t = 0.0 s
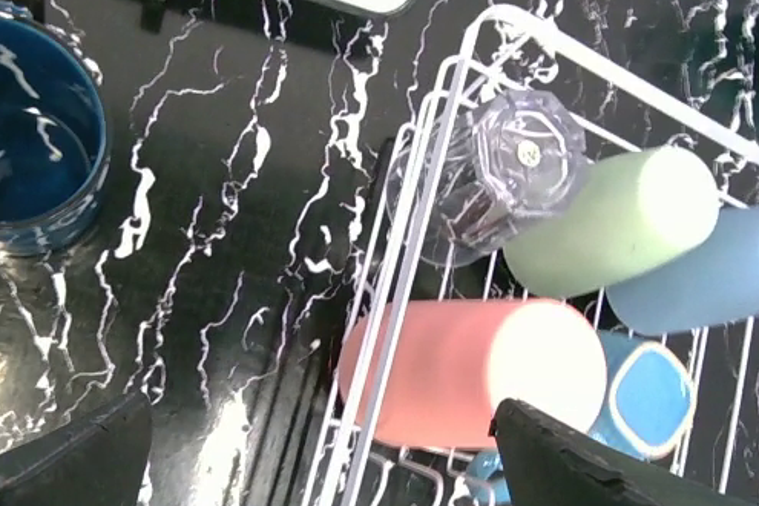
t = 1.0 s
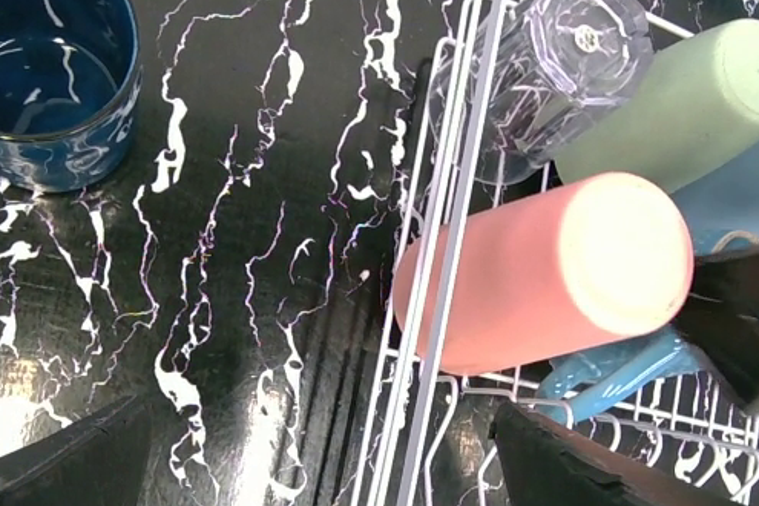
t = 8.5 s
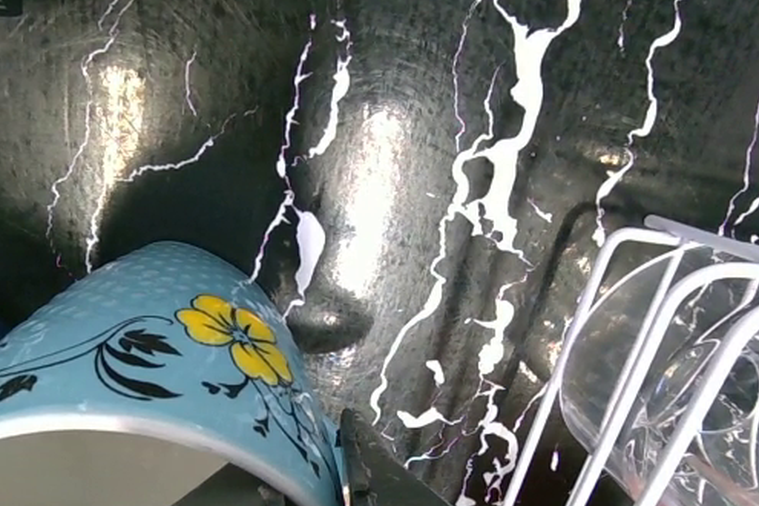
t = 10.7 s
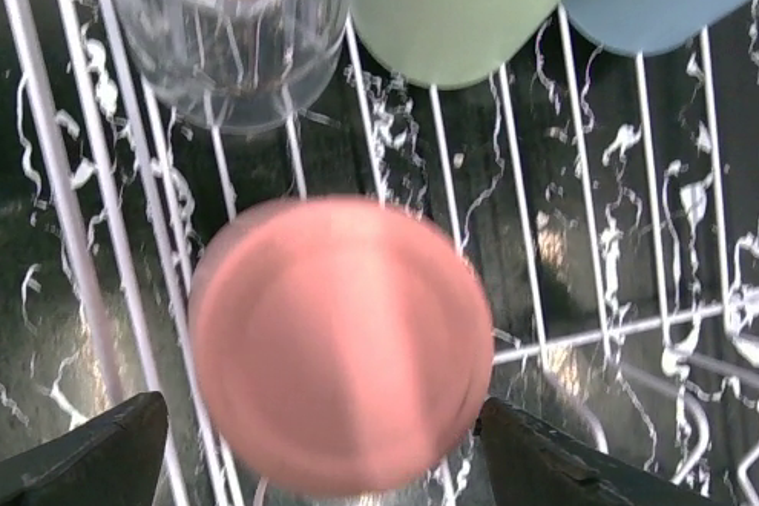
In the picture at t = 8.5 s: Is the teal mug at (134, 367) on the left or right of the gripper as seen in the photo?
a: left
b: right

a

